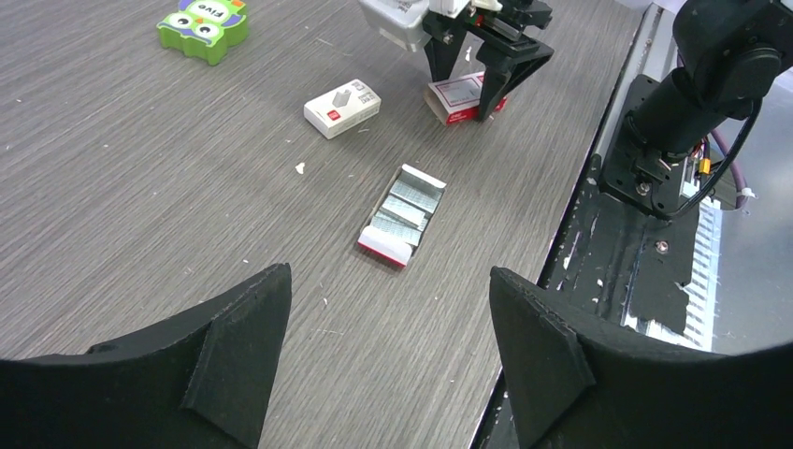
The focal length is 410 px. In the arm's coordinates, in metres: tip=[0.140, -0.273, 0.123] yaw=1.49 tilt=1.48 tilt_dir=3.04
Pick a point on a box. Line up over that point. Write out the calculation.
Box: at (348, 105)
Spot straight below the gripper: (353, 360)
Offset right in the picture ≈ -0.018 m
Offset up in the picture ≈ 0.189 m
Picture right, in the arm's axes = (cos(yaw), sin(yaw)) = (cos(1.49), sin(1.49)) = (0.081, 0.997)
Picture up, in the arm's axes = (-sin(yaw), cos(yaw)) = (-0.997, 0.081)
Move = offset right × picture right + offset up × picture up = -0.018 × (0.081, 0.997) + 0.189 × (-0.997, 0.081) = (-0.190, -0.003) m
New position = tip + move = (0.140, -0.273) + (-0.190, -0.003) = (-0.050, -0.276) m
Distance to move = √((-0.190)² + (-0.003)²) = 0.190 m
Lined up before the move (within 0.02 m)? 0.190 ≥ 0.02, so no
